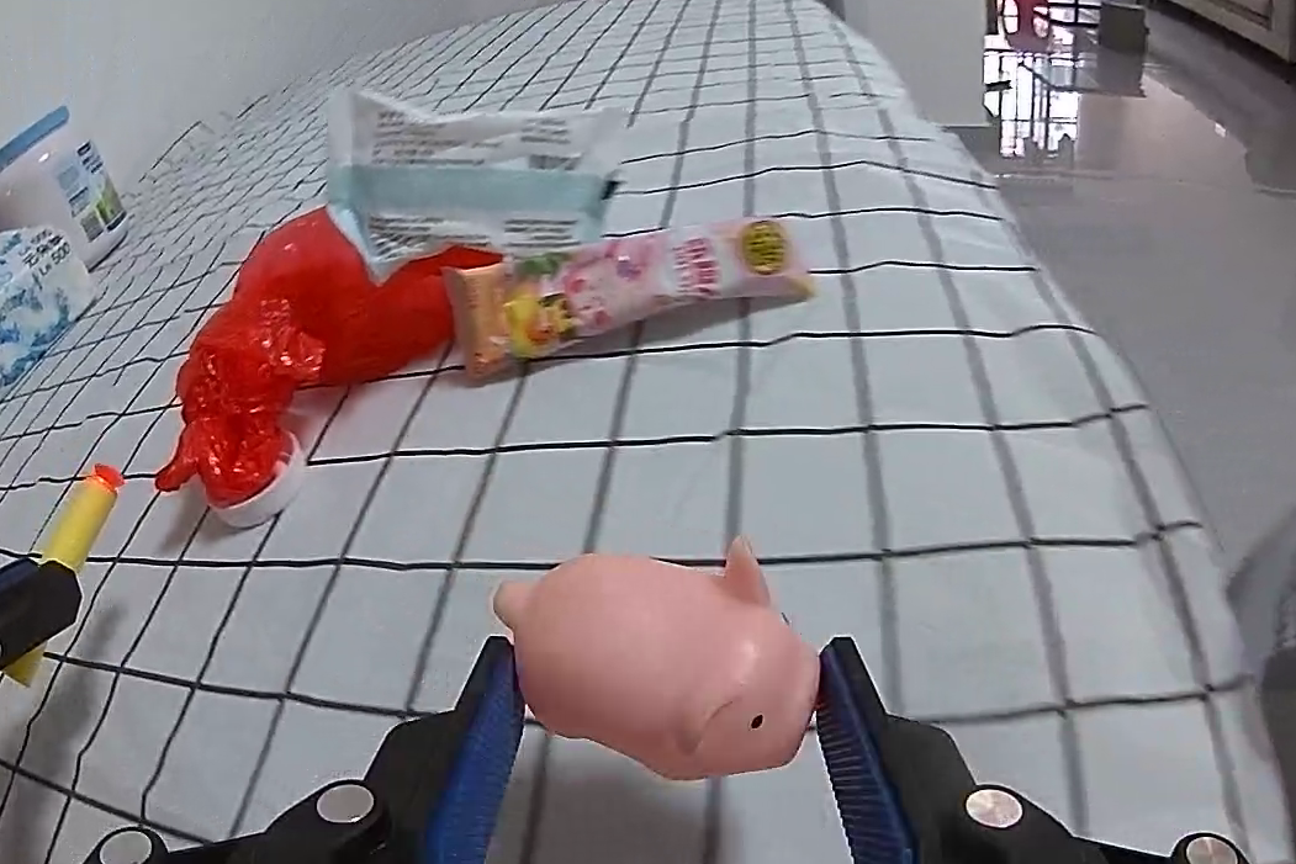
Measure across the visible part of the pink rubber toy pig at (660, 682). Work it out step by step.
Actual size ≈ 3.5 cm
Edge pixels: (647, 557), (671, 779)
Size in pixels = √((671 - 647)² + (779 - 557)²) = 223 px
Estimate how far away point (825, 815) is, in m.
0.144
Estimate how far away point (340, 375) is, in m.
0.278
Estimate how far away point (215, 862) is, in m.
0.066
